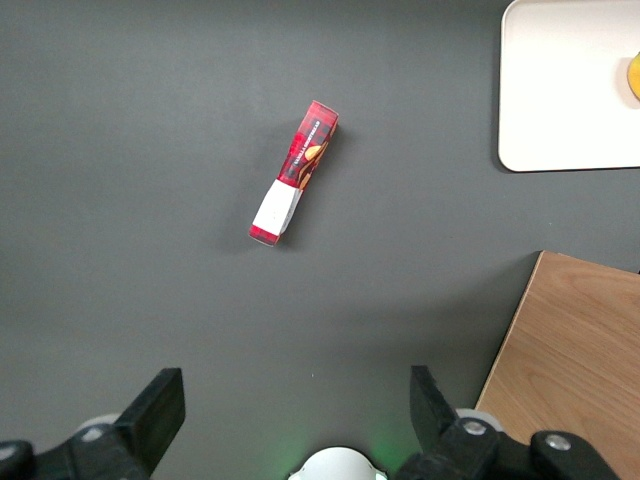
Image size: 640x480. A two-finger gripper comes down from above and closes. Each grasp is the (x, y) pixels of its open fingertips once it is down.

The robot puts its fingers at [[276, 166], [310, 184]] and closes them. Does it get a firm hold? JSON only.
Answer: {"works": true}

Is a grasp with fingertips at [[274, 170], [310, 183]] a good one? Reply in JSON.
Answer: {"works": true}

